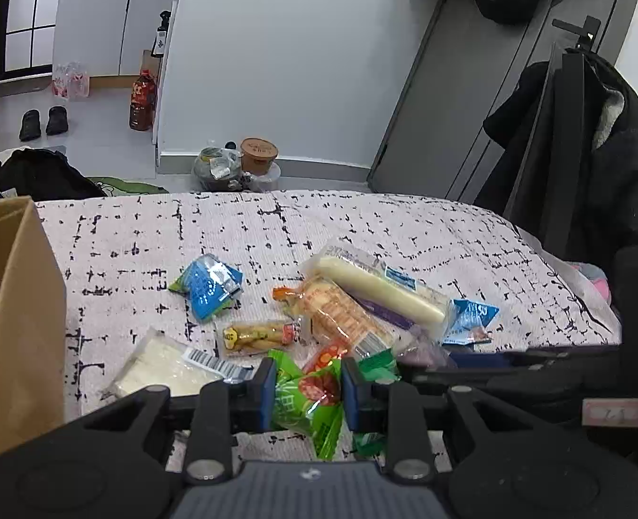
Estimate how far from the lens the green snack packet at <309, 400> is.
0.134 m.
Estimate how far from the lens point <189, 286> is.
0.243 m.
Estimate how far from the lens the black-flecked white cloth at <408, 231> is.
0.386 m.
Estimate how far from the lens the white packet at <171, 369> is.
0.184 m.
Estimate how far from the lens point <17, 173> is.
0.635 m.
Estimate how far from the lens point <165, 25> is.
1.082 m.
